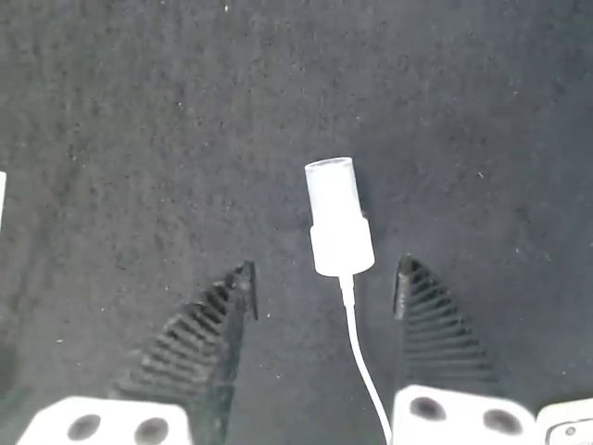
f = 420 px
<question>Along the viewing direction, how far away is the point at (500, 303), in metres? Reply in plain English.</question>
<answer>Maybe 0.186 metres.</answer>
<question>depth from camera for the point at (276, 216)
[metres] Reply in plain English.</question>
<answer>I'd estimate 0.170 metres.</answer>
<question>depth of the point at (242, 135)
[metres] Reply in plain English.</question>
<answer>0.161 metres.</answer>
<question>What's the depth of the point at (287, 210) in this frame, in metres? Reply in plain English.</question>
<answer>About 0.170 metres.</answer>
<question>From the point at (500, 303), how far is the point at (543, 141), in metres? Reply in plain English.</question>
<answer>Around 0.071 metres.</answer>
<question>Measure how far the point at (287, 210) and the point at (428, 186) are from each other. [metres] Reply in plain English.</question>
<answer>The distance is about 0.058 metres.</answer>
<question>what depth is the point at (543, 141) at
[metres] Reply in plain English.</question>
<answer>Approximately 0.169 metres.</answer>
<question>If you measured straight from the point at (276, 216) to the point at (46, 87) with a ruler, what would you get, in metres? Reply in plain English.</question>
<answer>About 0.096 metres, straight-line.</answer>
